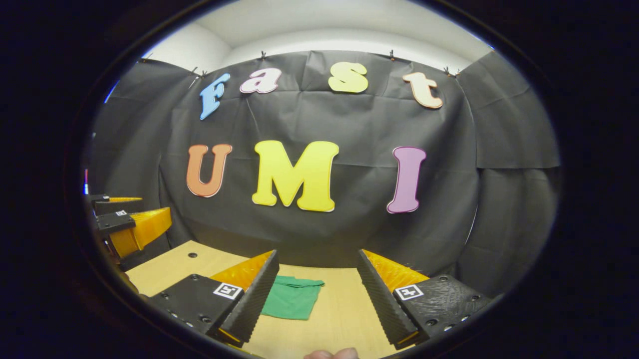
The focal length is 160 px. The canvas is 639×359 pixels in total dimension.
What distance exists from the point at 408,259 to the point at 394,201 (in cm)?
37.2

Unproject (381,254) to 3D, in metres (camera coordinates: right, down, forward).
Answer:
(0.289, 0.379, 0.655)

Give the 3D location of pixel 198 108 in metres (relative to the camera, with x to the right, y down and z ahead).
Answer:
(-0.803, -0.560, 0.705)

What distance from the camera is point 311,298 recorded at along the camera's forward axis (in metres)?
0.448

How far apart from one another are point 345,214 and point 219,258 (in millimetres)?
672

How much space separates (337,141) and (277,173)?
290 millimetres

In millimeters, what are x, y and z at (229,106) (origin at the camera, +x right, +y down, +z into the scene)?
(-502, -488, 685)

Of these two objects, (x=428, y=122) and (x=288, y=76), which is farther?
(x=288, y=76)

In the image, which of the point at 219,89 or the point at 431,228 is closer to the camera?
the point at 431,228

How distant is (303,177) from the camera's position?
2.087 ft

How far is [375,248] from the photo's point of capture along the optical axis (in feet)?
2.135

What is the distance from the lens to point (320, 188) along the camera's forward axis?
0.630m

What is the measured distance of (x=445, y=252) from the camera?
57.0cm

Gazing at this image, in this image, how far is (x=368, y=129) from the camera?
2.114 ft

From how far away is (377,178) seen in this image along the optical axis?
61.0 centimetres

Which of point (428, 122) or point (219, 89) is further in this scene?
point (219, 89)

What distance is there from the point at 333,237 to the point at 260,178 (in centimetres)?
41.6

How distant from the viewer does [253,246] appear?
65.8 centimetres

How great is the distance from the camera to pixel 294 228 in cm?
63.4

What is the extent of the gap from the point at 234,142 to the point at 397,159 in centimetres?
74.6

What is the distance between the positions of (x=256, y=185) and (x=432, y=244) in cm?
89.6
